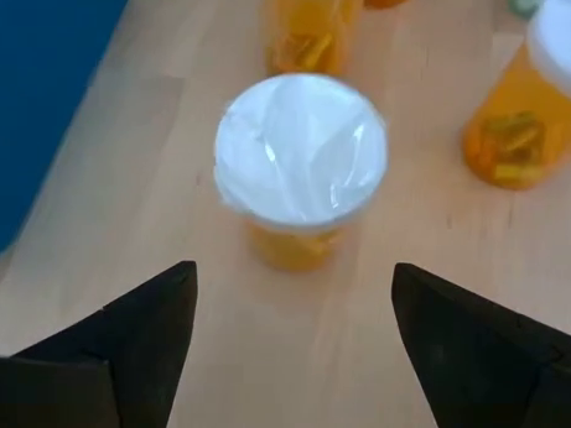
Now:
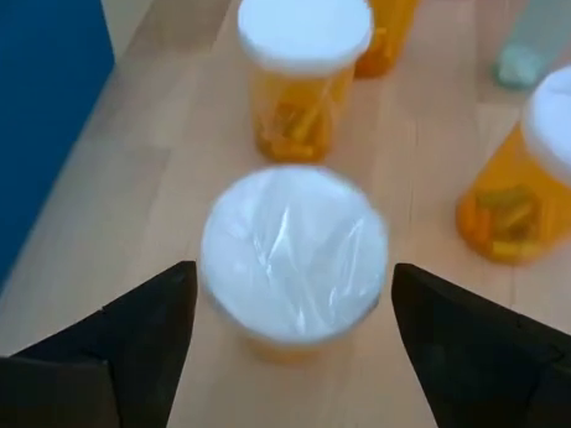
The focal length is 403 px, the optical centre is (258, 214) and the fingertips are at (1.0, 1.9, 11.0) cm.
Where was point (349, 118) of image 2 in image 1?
[360, 45]
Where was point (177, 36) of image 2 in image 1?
out of view
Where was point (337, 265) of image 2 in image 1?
[339, 162]
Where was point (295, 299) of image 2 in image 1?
[299, 191]
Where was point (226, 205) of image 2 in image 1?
[237, 107]
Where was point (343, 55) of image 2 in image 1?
out of view
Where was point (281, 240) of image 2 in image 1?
[288, 140]
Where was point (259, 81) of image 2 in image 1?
out of view
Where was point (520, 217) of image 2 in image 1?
[524, 142]
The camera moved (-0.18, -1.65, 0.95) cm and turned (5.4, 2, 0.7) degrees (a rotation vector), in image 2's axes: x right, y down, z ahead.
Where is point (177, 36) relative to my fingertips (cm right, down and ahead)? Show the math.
Same point in image 1: out of view, so can't triangulate
Depth by eye: about 22.9 cm
Right of the camera = (x - centre x) * depth / focal length = (177 - 258) * 22.9 / 403 = -4.6 cm
Down from the camera = (y - centre y) * depth / focal length = (36 - 214) * 22.9 / 403 = -10.1 cm
Offset = (right, down, depth) - fingertips = (-4.6, -10.1, 22.9) - (1.0, 1.9, 11.0) = (-5.6, -12.0, 11.9) cm
Between the fingers? no
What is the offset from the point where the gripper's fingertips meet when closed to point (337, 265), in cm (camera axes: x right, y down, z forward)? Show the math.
Same point in image 1: (339, 162)
Lens distortion: small
Without the rotation = (339, 162) rotated by (-5.4, -2, -0.7) degrees = (323, 200)
Disparity in y = 200 - 265 = -65 px
Pixels from centre = 200 - 214 = -14 px
Depth = (focal length * move down - pixels from centre * move ahead) / disparity = (403 * (-1.65) - (-14) * 0.95) / (-65) = (-664.95 - (-13.3)) / (-65) = -651.65 / (-65) = 10.0 cm
Right of the camera = (x - centre x) * depth / focal length = (337 - 258) * 10.0 / 403 = 2.0 cm
Down from the camera = (y - centre y) * depth / focal length = (265 - 214) * 10.0 / 403 = 1.3 cm
Offset = (right, down, depth) - fingertips = (2.0, 1.3, 10.0) - (1.0, 1.9, 11.0) = (1.0, -0.6, -1.0) cm
Between the fingers? yes
